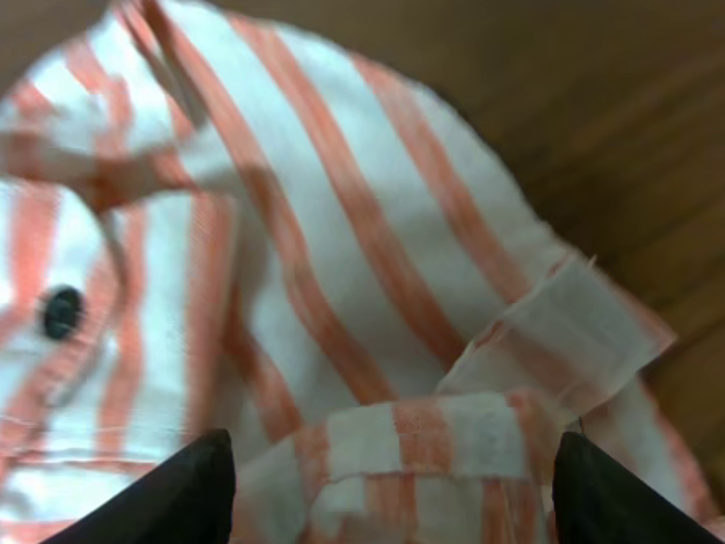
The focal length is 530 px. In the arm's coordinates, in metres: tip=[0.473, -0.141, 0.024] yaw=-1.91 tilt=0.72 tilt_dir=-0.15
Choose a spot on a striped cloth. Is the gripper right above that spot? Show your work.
Striped cloth: pixel (342, 307)
Going straight down, the gripper lands at: (415, 465)
Error right in the picture ≈ -0.018 m
Error up in the picture ≈ 0.038 m
Picture right, in the arm's axes = (cos(yaw), sin(yaw)) = (cos(-1.91), sin(-1.91)) = (-0.333, -0.943)
Picture up, in the arm's axes = (-sin(yaw), cos(yaw)) = (0.943, -0.333)
Move = error right × picture right + error up × picture up = -0.018 × (-0.333, -0.943) + 0.038 × (0.943, -0.333) = (0.042, 0.004) m
Target = tip + move = (0.473, -0.141) + (0.042, 0.004) = (0.515, -0.137) m
Length of the move = √(0.042² + 0.004²) = 0.042 m
Lined up (within 0.02 m)? 0.042 ≥ 0.02, so no
